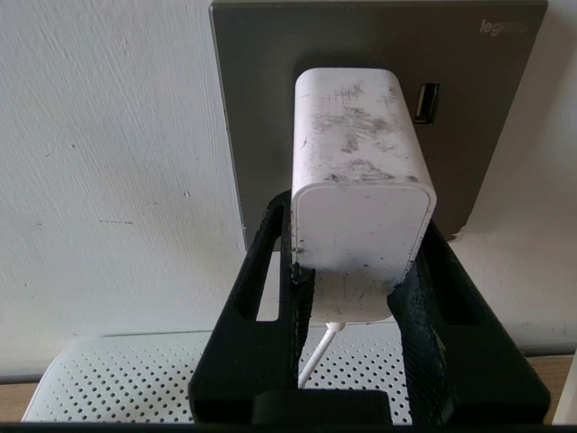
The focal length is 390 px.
1. If this photo were mirrored by mistake, on which side of the white adapter would the wall socket appear, right or left?
left
2. Suppose the wall socket gets flicked horizontally so it crosses the whole picture before leaving. Does it go right or left?
left
